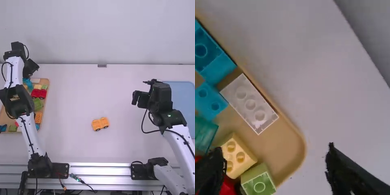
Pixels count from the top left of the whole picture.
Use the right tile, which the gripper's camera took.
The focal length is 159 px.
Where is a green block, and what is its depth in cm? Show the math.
Position in the image: (258, 181)
Endpoints: (240, 178), (271, 178)
Apparent size = 271 - 240 = 31 px
Real size ≈ 3.7 cm
Depth = focal length * real size / apparent size = 159 * 3.7 / 31 = 19.0 cm
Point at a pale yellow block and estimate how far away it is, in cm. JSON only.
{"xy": [237, 156], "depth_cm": 17.6}
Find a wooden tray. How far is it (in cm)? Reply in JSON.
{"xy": [296, 163], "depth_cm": 20.7}
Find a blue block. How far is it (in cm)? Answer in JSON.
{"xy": [203, 52], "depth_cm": 15.3}
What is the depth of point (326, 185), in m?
0.226
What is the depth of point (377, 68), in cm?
23.0
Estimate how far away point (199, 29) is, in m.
0.148
